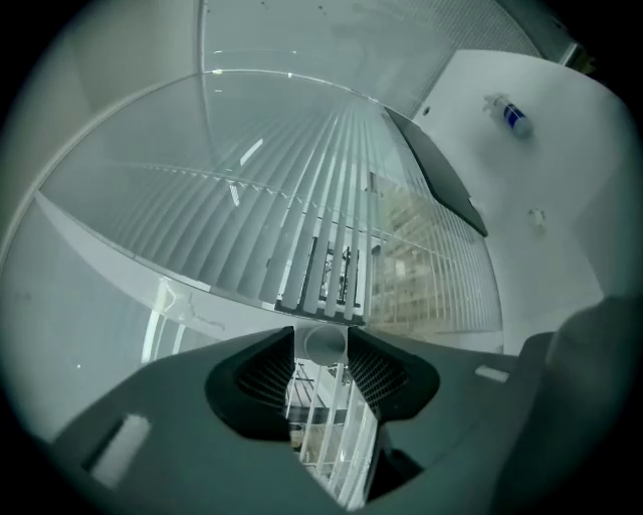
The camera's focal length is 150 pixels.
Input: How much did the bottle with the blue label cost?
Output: The photo doesn't show a price, so I can't tell what the bottle cost.
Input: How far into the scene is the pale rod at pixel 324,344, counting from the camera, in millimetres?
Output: 98 mm.
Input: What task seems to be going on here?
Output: The gripper may be working at a shiny white surface, perhaps to clean it, but the exact task isn't clear.
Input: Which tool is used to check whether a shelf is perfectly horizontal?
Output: A spirit level
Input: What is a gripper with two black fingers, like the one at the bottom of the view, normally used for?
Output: It is normally used for grasping, holding and moving objects.
